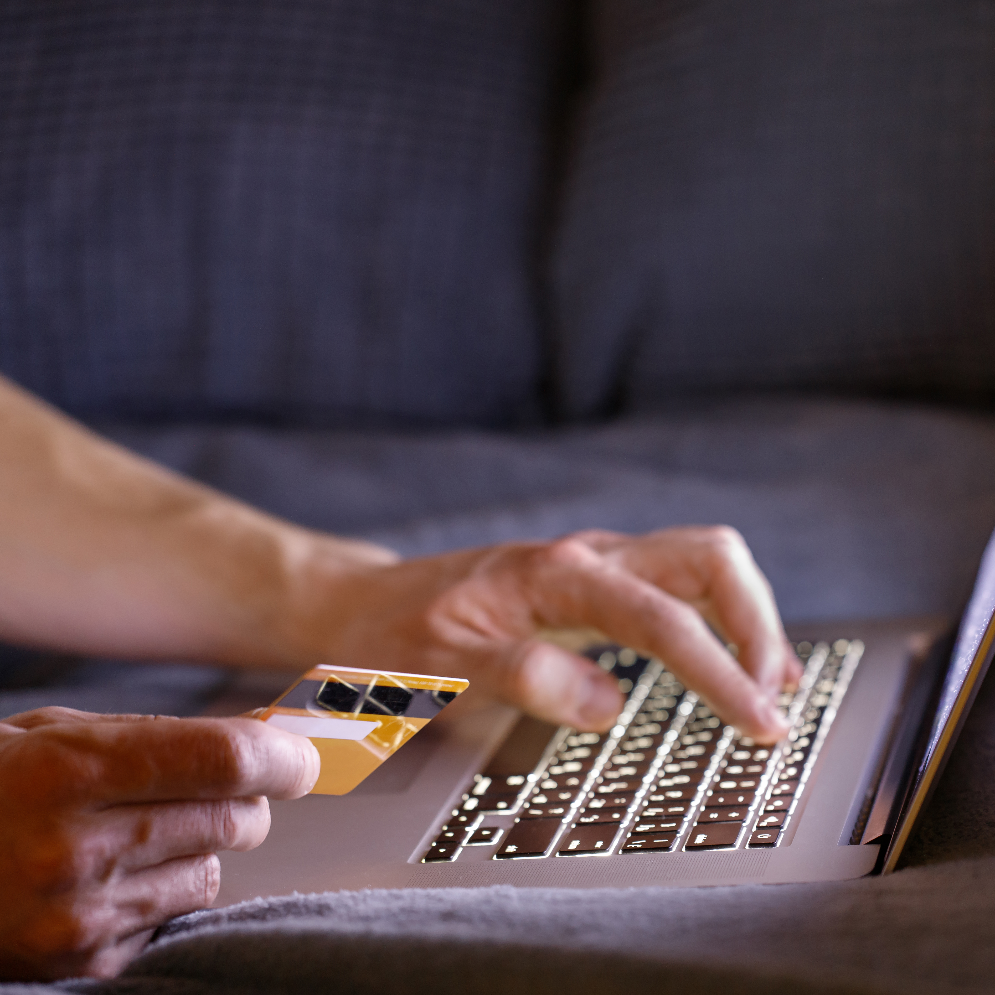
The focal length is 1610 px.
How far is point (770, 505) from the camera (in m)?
0.885
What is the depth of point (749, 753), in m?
0.639
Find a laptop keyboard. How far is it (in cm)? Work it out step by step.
Position in the image: (655, 773)
Edge pixels: (428, 848), (834, 716)
Apparent span = √((834 - 428)² + (848 - 716)²) = 427 px
Actual span ≈ 16.2 cm
Distance = focal length · actual span / apparent span = 1610 · 16.2 / 427 = 61.1 cm
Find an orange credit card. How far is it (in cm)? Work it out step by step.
Position in the image: (358, 716)
Edge pixels: (263, 720), (466, 689)
Apparent span = √((466 - 263)² + (720 - 689)²) = 205 px
Actual span ≈ 6.5 cm
Distance = focal length · actual span / apparent span = 1610 · 6.5 / 205 = 51.0 cm
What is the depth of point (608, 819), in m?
0.574
